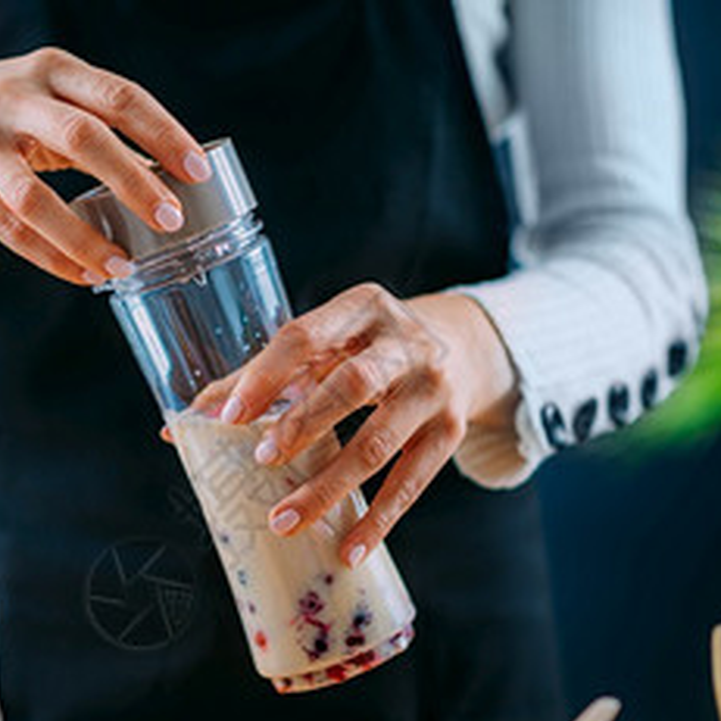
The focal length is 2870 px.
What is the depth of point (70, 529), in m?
1.633
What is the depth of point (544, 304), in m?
1.466
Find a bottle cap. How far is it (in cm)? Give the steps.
Location: (191, 198)
Endpoints: (95, 229), (248, 182)
Apparent span = sqrt((248 - 95)^2 + (229 - 182)^2) = 160 px
True span: about 6.4 cm
Depth = focal length * true span / apparent span = 2870 * 6.4 / 160 = 114.8 cm
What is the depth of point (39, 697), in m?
1.637
